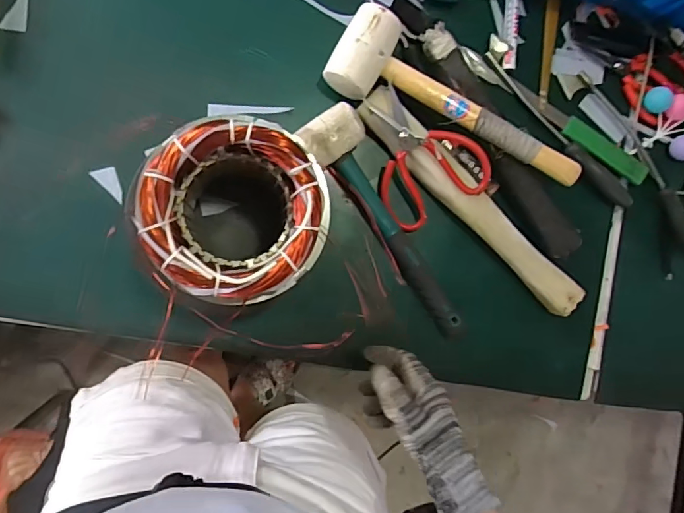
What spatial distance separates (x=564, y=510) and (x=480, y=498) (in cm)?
129.6

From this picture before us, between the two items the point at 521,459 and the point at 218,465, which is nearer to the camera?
the point at 218,465

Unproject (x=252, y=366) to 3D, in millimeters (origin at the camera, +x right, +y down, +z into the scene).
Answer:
(-209, 257, 1126)

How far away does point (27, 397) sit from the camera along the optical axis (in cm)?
110.2

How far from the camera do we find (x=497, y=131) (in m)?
0.51

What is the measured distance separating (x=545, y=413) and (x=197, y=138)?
4.408 feet

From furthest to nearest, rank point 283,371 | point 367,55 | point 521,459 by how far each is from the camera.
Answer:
point 521,459, point 283,371, point 367,55

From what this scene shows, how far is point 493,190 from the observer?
1.819 ft

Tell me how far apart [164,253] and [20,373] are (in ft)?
3.34

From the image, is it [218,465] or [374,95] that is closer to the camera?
[218,465]

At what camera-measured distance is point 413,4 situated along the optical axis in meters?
0.54

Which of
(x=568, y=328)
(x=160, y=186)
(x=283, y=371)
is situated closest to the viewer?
(x=160, y=186)

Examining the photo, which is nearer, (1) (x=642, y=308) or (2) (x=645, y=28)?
(2) (x=645, y=28)

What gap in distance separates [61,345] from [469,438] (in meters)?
1.02

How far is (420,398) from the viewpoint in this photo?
1.393ft

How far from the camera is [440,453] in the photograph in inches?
15.44

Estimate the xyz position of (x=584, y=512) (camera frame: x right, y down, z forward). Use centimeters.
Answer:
(70.7, 74.7, 141.1)

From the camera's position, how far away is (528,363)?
59.1 centimetres

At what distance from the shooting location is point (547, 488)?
4.391 ft

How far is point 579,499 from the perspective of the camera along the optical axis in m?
1.41

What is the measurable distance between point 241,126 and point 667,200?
51.6 centimetres

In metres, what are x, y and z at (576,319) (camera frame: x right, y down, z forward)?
(0.276, 0.074, 0.569)

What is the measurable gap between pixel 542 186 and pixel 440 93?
15.6cm
